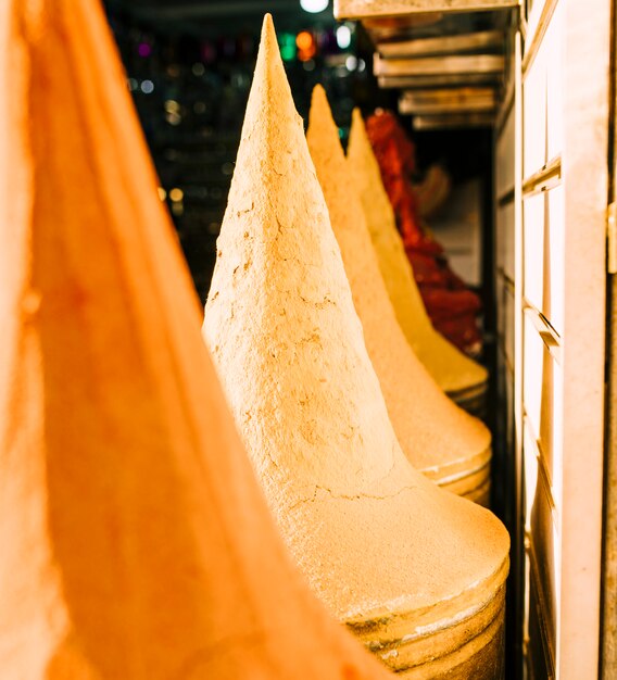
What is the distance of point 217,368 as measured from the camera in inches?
52.7

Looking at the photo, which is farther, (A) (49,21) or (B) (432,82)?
(B) (432,82)

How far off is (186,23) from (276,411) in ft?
31.8

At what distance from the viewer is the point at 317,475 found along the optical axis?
4.10ft

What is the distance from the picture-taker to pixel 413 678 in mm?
1196

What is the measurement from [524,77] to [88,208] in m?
1.51

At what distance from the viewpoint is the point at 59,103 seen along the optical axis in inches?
30.6

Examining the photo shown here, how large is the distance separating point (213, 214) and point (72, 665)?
6.73 m

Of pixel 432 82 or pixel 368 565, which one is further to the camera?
pixel 432 82

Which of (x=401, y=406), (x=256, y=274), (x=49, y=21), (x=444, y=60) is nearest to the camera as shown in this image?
(x=49, y=21)

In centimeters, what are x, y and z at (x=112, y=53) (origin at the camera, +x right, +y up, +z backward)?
(-19, 28, -81)

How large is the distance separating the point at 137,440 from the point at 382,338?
110 cm

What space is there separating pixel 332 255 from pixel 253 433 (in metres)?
0.32

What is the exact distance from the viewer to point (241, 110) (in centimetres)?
723

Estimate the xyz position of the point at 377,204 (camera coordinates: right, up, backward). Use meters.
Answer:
(0.21, 0.42, -2.59)

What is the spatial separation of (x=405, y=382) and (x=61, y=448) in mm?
1139

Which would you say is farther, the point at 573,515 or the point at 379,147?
the point at 379,147

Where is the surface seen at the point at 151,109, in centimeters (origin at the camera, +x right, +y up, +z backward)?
(-137, 201, -735)

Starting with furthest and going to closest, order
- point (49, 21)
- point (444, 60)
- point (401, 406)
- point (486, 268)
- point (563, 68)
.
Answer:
point (486, 268) → point (444, 60) → point (401, 406) → point (563, 68) → point (49, 21)

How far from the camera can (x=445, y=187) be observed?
20.3 feet

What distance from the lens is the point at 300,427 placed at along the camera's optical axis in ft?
4.10

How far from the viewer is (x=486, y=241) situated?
19.6 feet

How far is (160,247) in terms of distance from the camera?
83cm
